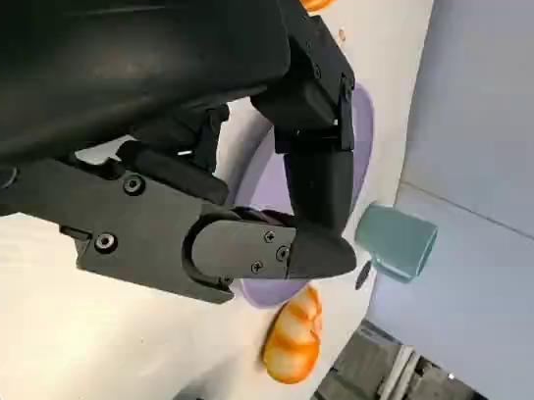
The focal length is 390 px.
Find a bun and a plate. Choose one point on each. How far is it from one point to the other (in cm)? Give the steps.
Bun: pixel (293, 333), depth ≈ 40.5 cm
Plate: pixel (365, 133), depth ≈ 36.0 cm
Offset in the image plane ≈ 21.7 cm
Depth offset = 40.5 − 36.0 = 4.5 cm
Total distance = √(offset in the image plane² + depth offset²) = √(21.7² + 4.5²) = 22.2 cm
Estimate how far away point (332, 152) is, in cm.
14.0
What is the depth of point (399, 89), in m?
0.48
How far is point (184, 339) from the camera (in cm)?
27.9
